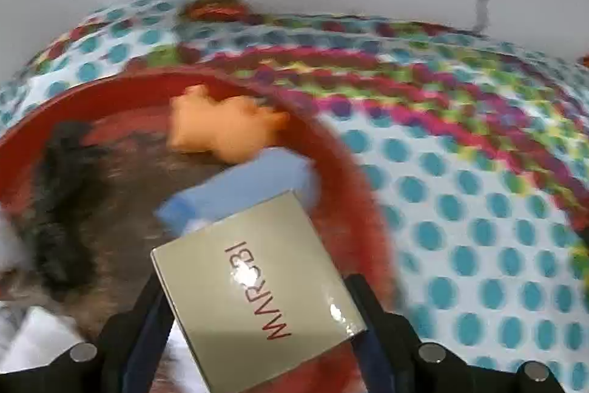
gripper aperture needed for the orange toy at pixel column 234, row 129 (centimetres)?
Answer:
about 4.5 centimetres
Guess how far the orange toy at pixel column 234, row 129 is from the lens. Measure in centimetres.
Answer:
about 25.4 centimetres
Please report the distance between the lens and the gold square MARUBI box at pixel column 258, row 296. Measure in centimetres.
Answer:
about 8.8 centimetres
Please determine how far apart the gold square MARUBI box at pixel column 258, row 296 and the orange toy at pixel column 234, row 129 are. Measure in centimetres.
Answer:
about 17.9 centimetres
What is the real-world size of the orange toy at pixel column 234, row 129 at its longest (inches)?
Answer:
about 3.0 inches
